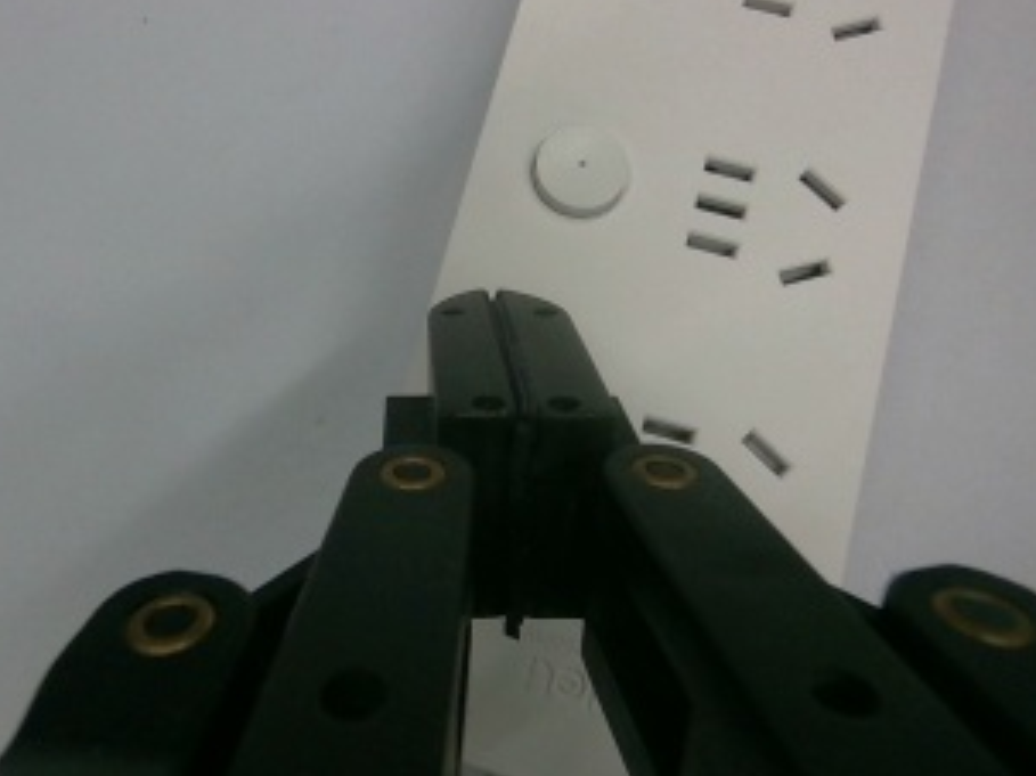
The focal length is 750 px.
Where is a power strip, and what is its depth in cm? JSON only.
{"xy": [688, 196], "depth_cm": 11.4}
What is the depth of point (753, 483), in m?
0.106
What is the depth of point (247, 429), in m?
0.140
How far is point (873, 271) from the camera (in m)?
0.111
